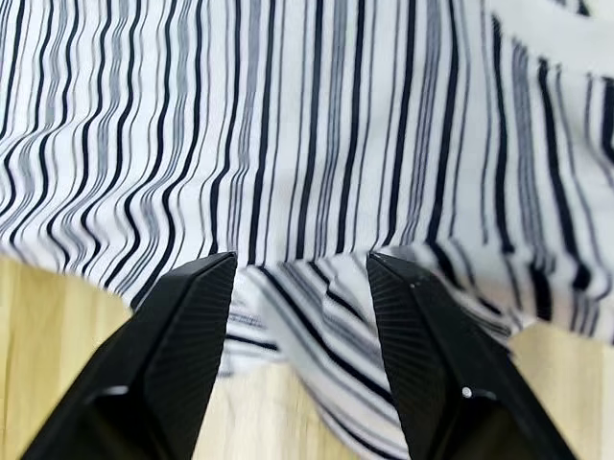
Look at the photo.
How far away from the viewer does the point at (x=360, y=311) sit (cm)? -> 11.9 cm
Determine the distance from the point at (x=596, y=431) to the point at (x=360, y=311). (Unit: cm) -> 10.2 cm
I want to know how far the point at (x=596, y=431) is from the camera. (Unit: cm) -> 11.0 cm
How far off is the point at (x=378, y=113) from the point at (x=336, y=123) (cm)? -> 1.9 cm
